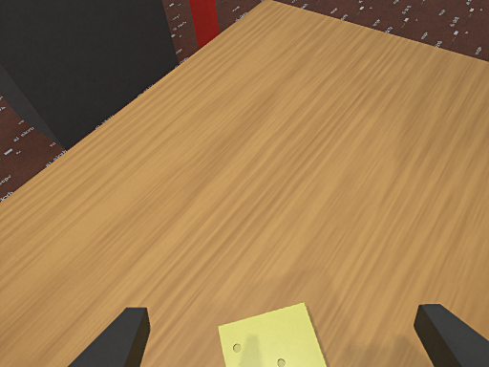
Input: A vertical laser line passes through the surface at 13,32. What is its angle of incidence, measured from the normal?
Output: around 90 degrees
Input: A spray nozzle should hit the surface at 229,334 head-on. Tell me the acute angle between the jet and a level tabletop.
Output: around 90 degrees
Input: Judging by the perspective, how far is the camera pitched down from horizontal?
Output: around 54 degrees
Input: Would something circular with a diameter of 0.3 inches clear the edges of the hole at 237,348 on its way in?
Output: no
